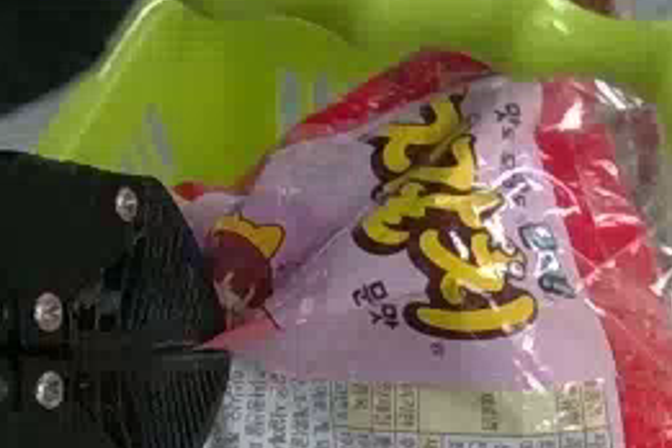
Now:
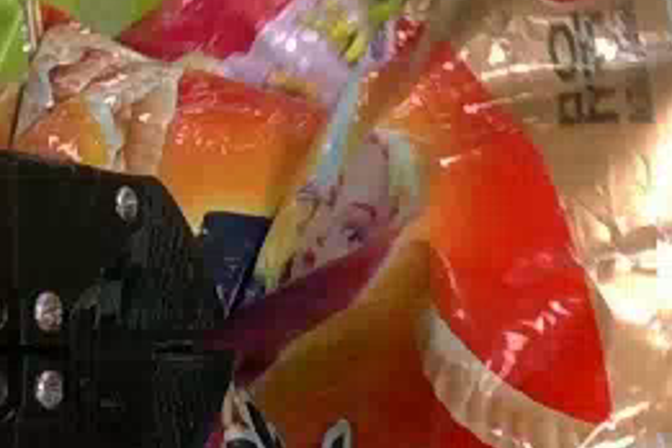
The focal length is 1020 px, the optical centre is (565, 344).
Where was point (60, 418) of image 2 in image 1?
on the gripper
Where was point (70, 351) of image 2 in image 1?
on the gripper
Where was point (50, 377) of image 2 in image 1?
on the gripper
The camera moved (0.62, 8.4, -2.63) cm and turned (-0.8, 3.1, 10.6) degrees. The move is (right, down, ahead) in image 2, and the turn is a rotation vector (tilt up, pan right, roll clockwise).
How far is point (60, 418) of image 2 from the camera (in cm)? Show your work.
In image 1: it moves with the camera, so can't triangulate
Depth by eye ≈ 13.5 cm
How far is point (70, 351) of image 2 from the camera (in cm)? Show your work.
In image 1: it moves with the camera, so can't triangulate
Depth by eye ≈ 13.7 cm
